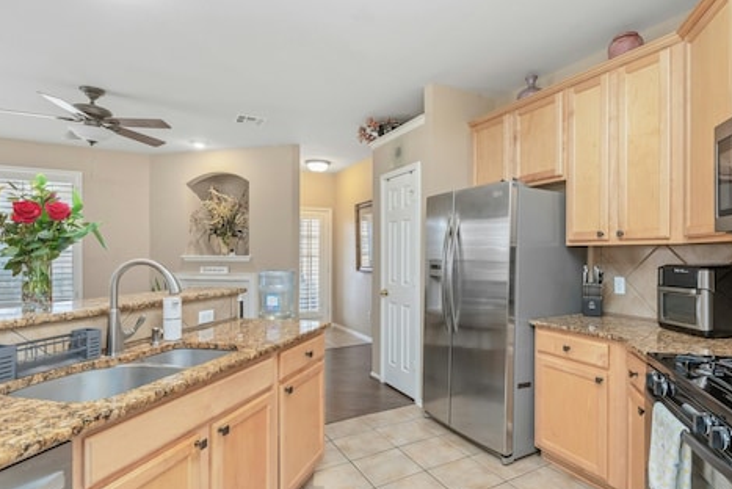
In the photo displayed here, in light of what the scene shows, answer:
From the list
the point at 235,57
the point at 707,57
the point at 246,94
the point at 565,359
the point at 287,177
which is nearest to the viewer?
the point at 707,57

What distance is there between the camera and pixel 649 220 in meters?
2.04

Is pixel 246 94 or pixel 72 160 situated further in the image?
pixel 72 160

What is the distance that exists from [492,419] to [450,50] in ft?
8.15

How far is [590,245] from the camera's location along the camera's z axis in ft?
8.00

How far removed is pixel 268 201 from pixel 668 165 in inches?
178

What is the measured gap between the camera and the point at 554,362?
2249 millimetres

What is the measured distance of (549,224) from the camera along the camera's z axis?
2.50 meters

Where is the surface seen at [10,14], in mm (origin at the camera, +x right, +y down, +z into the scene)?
(-2046, -1333, 2675)

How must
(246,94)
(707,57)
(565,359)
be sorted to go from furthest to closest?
(246,94) > (565,359) > (707,57)

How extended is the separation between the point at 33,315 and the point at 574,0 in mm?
2937

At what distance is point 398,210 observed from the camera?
3803 mm

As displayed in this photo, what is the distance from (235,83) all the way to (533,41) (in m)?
2.39

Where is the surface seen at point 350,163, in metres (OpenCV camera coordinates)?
(-0.20, -1.24, 6.40)

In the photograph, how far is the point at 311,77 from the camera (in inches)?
133

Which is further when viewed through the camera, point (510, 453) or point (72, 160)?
point (72, 160)

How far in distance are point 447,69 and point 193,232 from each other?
13.9 ft

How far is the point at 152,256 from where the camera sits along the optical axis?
5963 millimetres

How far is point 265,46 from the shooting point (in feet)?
9.54

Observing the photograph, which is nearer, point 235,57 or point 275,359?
point 275,359

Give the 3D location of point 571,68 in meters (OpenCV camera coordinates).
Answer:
(1.55, -1.32, 2.92)

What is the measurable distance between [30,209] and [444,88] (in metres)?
2.80

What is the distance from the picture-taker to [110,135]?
12.8 ft
